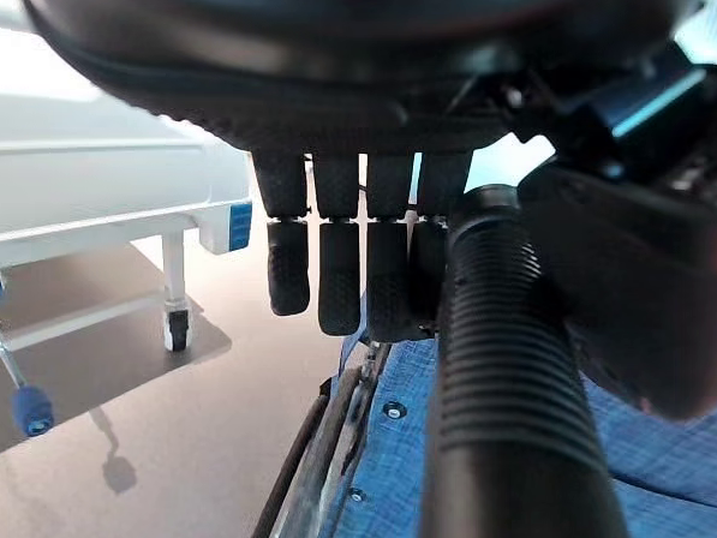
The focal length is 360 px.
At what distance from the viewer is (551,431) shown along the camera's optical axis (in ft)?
0.144

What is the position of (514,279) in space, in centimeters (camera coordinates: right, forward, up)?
(2.8, 6.5, -0.2)

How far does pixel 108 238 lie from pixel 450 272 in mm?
475

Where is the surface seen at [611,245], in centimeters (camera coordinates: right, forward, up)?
(3.7, 5.2, 0.3)

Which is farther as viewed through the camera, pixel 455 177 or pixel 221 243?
pixel 221 243

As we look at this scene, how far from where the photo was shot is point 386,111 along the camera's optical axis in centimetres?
6.3

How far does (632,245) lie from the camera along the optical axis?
5.0cm

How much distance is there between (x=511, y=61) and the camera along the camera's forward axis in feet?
0.169

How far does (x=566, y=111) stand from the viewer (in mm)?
52

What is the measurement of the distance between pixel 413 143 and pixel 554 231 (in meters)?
0.033

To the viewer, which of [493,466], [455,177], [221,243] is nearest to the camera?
[493,466]

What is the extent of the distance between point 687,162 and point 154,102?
8.1 centimetres

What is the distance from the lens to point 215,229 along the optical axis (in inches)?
21.28

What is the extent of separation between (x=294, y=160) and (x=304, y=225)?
2.5 cm

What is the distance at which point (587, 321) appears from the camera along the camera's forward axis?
0.062 metres

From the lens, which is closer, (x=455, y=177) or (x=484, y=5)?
(x=484, y=5)

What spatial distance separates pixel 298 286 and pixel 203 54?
8.6 centimetres

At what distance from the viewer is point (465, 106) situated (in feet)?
0.202

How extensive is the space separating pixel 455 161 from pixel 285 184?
2.10 inches

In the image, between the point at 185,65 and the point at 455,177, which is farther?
the point at 455,177

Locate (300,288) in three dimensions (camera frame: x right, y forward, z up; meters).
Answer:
(-0.021, 0.132, -0.007)

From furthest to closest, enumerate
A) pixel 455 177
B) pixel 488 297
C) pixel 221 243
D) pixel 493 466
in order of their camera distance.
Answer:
1. pixel 221 243
2. pixel 455 177
3. pixel 488 297
4. pixel 493 466

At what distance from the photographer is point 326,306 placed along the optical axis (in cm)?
13.0
